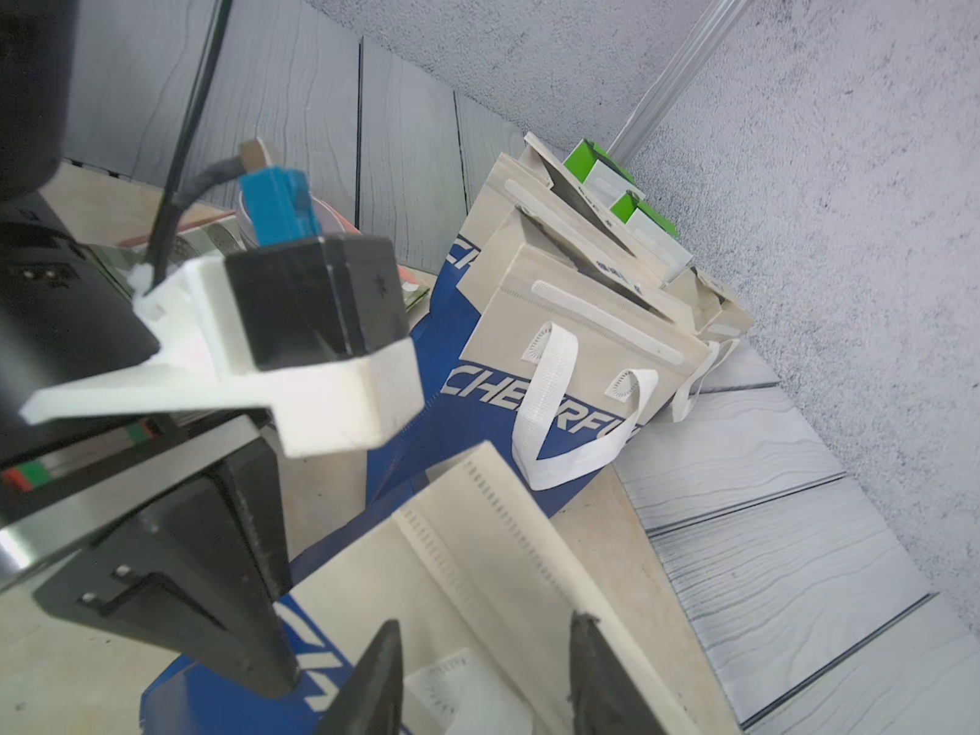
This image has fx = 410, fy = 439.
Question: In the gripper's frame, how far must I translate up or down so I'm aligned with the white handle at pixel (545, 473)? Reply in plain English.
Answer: In the gripper frame, the vertical correction needed to align with the white handle at pixel (545, 473) is 131 millimetres down.

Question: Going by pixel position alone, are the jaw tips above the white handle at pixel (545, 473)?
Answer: No.

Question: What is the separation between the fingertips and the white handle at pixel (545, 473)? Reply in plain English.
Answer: The straight-line distance between the gripper tips and the white handle at pixel (545, 473) is 265 millimetres.

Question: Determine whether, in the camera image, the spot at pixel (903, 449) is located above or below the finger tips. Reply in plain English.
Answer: The spot at pixel (903, 449) appears above the finger tips in the camera image.

